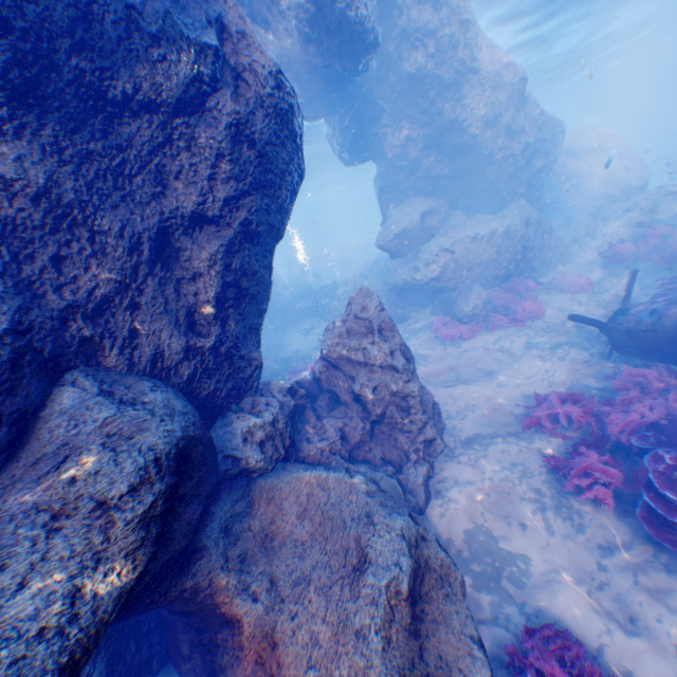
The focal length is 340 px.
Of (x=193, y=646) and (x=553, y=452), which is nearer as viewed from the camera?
(x=193, y=646)

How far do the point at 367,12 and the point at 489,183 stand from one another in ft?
30.2

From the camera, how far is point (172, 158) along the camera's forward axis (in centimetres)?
468

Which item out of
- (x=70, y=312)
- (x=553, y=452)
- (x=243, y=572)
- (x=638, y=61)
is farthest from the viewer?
(x=638, y=61)

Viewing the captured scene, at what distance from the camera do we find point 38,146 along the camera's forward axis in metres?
3.72

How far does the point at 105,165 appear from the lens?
4.25 meters

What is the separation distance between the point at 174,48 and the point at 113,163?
1612mm

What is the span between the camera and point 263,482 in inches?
210

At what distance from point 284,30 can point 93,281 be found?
885 cm

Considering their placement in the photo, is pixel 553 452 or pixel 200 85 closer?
pixel 200 85

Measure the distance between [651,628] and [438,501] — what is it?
3.18 metres

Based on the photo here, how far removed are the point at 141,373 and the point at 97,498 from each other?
1827 millimetres

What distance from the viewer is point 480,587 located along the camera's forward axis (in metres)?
5.45

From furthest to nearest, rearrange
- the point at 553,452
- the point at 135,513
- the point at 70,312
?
1. the point at 553,452
2. the point at 70,312
3. the point at 135,513

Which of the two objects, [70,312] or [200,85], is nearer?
[70,312]

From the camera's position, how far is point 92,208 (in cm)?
412

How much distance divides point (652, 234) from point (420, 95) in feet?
35.2

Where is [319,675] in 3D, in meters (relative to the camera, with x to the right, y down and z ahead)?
(-0.19, 3.45, 3.47)

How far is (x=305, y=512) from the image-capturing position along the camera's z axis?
17.1 ft

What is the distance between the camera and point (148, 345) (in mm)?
4512

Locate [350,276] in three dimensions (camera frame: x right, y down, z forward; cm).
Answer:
(117, -596, 3259)

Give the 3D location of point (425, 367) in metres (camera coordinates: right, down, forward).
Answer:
(3.04, 1.01, 11.80)

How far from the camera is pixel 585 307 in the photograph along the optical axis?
12.7m
